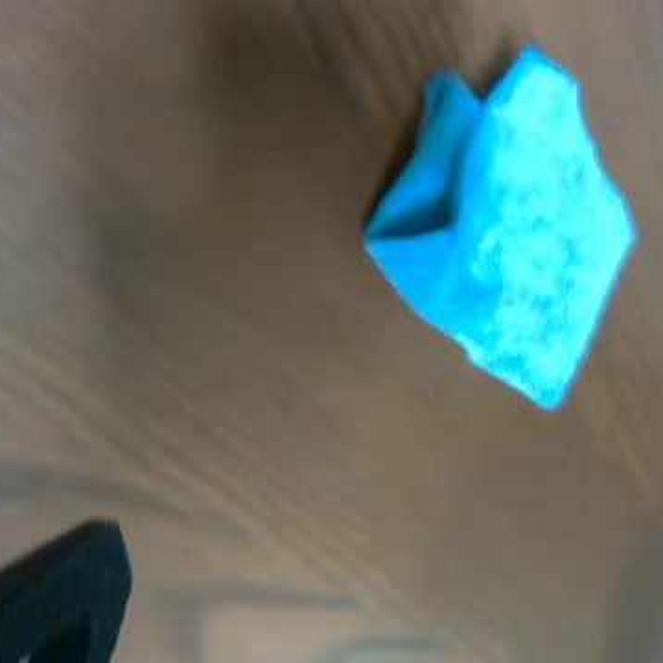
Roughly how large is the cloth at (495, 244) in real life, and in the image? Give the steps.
Physical size ≈ 13.5 cm
Edge pixels: (455, 339), (568, 75)
Apparent size = √((568 − 455)² + (339 − 75)²) = 287 px
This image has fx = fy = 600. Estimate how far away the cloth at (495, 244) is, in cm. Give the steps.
Depth = focal length × physical size / apparent size = 600 × 13.5 / 287 = 28.2 cm
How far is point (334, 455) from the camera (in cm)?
29.9
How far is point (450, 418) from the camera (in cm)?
34.3
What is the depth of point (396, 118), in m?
0.279
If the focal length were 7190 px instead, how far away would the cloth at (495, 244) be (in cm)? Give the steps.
Depth = focal length × physical size / apparent size = 7190 × 13.5 / 287 = 338.2 cm
